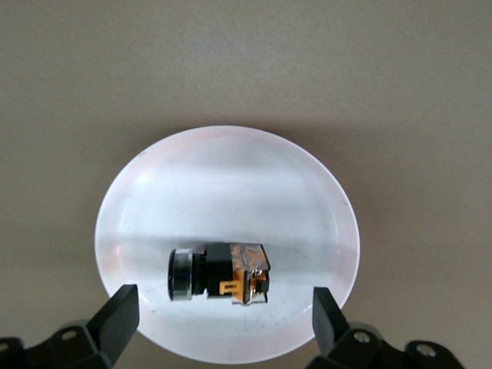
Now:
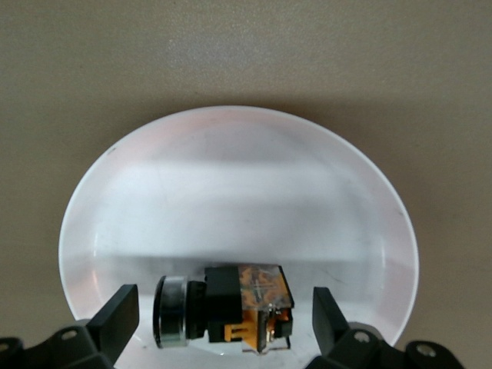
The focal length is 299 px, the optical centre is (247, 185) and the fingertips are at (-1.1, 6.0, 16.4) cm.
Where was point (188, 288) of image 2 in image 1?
[193, 257]
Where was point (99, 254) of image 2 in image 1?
[123, 234]
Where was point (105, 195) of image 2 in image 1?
[131, 189]
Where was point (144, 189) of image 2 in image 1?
[160, 184]
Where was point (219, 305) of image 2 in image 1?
[216, 268]
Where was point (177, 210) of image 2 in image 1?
[185, 200]
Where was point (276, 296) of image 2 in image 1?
[257, 263]
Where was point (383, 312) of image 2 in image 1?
[337, 279]
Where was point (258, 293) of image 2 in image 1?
[244, 261]
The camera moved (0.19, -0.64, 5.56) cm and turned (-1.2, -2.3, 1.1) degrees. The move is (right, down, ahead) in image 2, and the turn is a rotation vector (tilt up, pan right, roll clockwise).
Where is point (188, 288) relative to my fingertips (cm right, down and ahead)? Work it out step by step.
In image 1: (193, 257)
Lens distortion: small
Without the rotation = (193, 257) rotated by (1.2, 2.3, -1.1) degrees = (207, 251)
Shift in y = 251 - 288 = -37 px
Pixels from centre = 251 - 185 = 66 px
Depth = (focal length × move down - pixels from centre × move ahead) / shift = (299 × (-0.64) - 66 × 5.56) / (-37) = (-191.36 - 366.96) / (-37) = -558.32 / (-37) = 15.1 cm
Right of the camera = (x - centre x) × depth / focal length = (188 - 247) × 15.1 / 299 = -3.0 cm
Down from the camera = (y - centre y) × depth / focal length = (288 - 185) × 15.1 / 299 = 5.2 cm
Offset = (right, down, depth) - fingertips = (-3.0, 5.2, 15.1) - (-1.1, 6.0, 16.4) = (-1.9, -0.8, -1.3) cm
If I closed now, would that point be between the fingertips? yes
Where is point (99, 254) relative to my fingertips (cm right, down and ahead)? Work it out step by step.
In image 1: (123, 234)
Lens distortion: small
Without the rotation = (123, 234) rotated by (1.2, 2.3, -1.1) degrees = (138, 229)
Shift in x = 138 - 99 = 39 px
Pixels from centre = 138 - 247 = -109 px
Depth = (focal length × move right - pixels from centre × move ahead) / shift = (299 × 0.19 - (-109) × 5.56) / 39 = (56.81 - (-606.04)) / 39 = 662.85 / 39 = 17.0 cm
Right of the camera = (x - centre x) × depth / focal length = (99 - 247) × 17.0 / 299 = -8.4 cm
Down from the camera = (y - centre y) × depth / focal length = (254 - 185) × 17.0 / 299 = 3.9 cm
Offset = (right, down, depth) - fingertips = (-8.4, 3.9, 17.0) - (-1.1, 6.0, 16.4) = (-7.3, -2.1, 0.6) cm
If I closed now, would that point be between the fingertips? no
